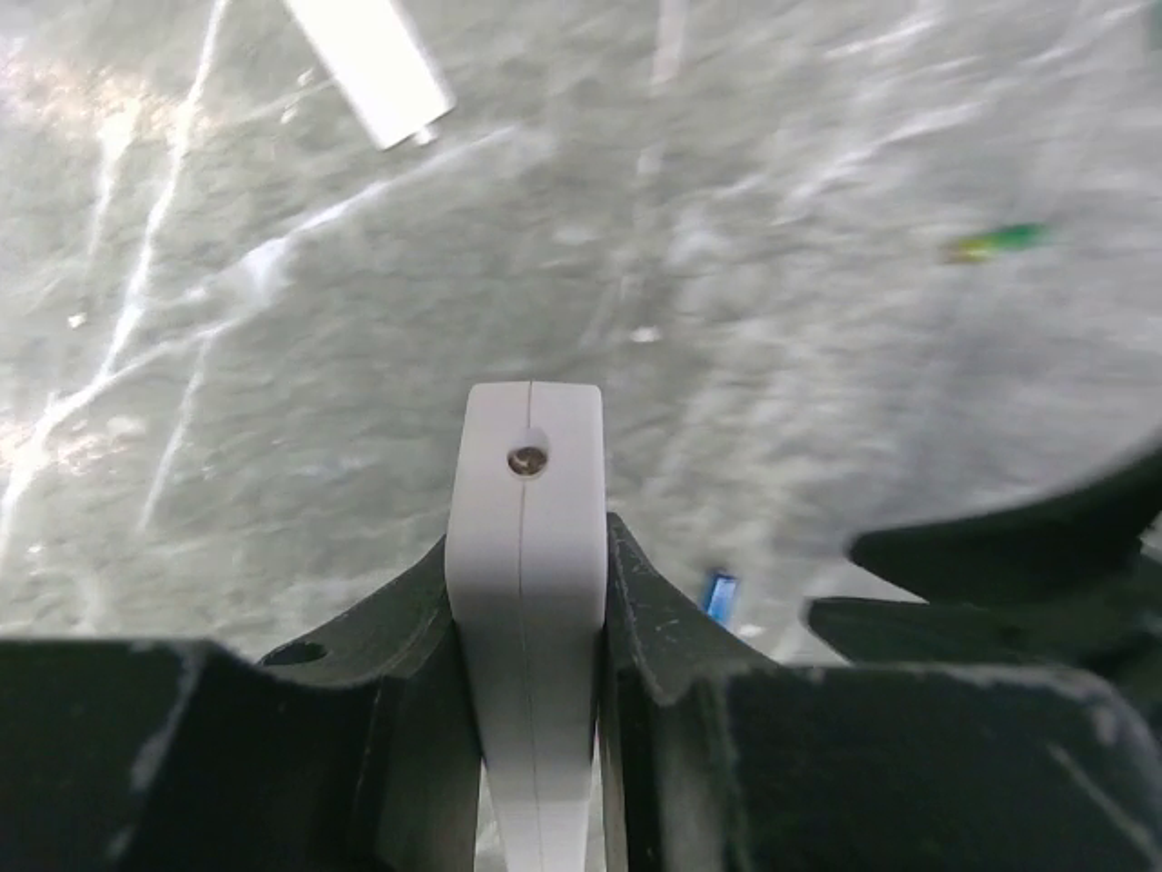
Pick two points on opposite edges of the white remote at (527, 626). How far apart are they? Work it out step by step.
True size ≈ 1.9 cm
Edge pixels: (458, 626), (601, 626)
Size in pixels = 601 - 458 = 143 px
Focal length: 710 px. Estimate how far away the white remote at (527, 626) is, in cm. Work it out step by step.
Depth = focal length × true size / size in pixels = 710 × 1.9 / 143 = 9.4 cm
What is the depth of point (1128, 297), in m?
0.355
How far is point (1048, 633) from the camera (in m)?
0.194
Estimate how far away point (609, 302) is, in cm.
23.8
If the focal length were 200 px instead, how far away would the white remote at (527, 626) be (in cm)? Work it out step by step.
Depth = focal length × true size / size in pixels = 200 × 1.9 / 143 = 2.7 cm
